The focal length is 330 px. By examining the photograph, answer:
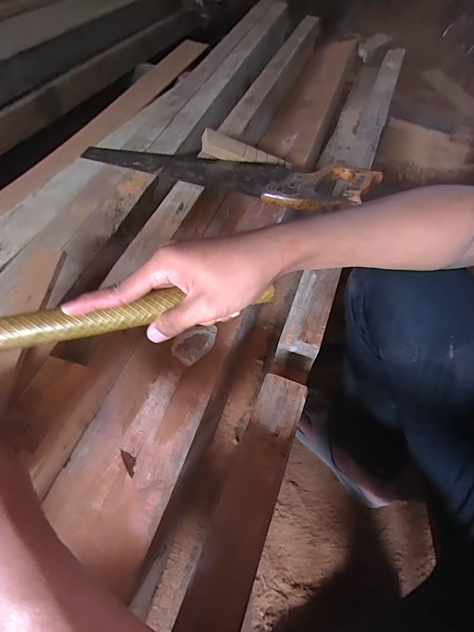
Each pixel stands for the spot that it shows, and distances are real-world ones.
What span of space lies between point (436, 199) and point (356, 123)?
683mm

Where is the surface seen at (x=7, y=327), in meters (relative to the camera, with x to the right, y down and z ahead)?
(-0.178, 0.009, 0.256)

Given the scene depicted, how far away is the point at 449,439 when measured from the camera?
1.320 feet

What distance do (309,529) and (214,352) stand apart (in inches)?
17.55

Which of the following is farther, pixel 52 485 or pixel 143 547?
pixel 52 485

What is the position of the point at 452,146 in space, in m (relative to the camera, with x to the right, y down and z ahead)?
(0.719, -0.565, 1.100)

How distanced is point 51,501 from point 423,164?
4.502 ft

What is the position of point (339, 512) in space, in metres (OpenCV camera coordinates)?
(0.206, 0.394, 0.663)

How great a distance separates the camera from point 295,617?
0.56 metres

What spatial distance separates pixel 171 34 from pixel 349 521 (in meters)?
1.62

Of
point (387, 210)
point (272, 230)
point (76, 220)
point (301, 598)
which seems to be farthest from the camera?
point (301, 598)

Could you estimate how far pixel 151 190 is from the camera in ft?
1.84

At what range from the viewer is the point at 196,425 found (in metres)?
0.38

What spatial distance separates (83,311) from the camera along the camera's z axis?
0.852 feet

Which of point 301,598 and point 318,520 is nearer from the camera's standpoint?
point 301,598

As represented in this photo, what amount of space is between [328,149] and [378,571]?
2.948 feet

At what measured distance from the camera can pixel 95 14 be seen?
1173 millimetres

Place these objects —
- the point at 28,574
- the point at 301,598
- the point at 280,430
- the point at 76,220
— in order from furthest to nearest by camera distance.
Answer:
1. the point at 301,598
2. the point at 76,220
3. the point at 280,430
4. the point at 28,574

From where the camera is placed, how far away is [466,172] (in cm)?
113.6

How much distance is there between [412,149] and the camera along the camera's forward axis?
1106 millimetres

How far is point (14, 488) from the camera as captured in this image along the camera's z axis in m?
0.23

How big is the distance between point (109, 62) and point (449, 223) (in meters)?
1.57

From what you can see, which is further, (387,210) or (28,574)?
(387,210)
